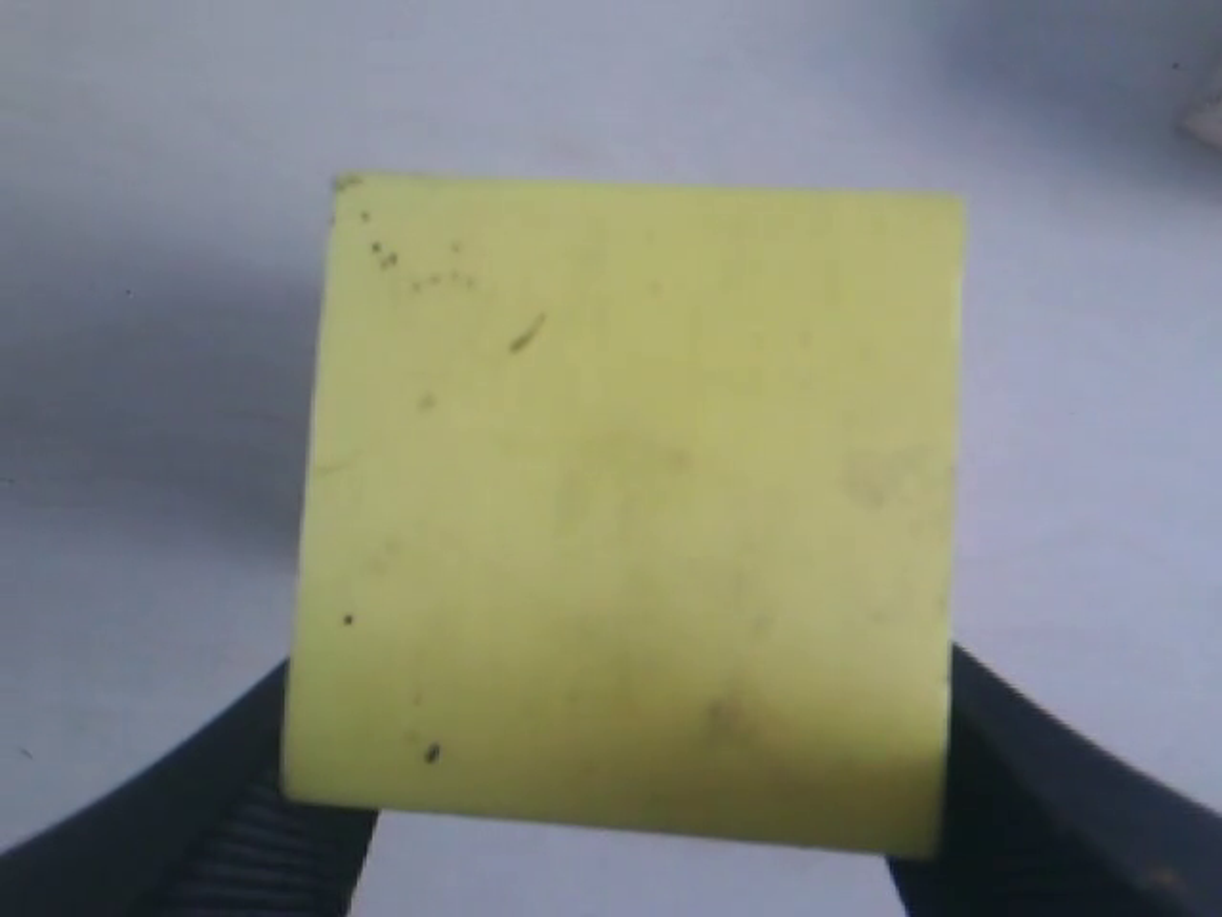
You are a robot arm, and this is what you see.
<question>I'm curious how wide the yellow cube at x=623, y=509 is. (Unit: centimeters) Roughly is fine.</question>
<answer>6 cm or so.</answer>
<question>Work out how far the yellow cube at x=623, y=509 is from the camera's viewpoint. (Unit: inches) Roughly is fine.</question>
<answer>It's roughly 3 in from the lens.</answer>
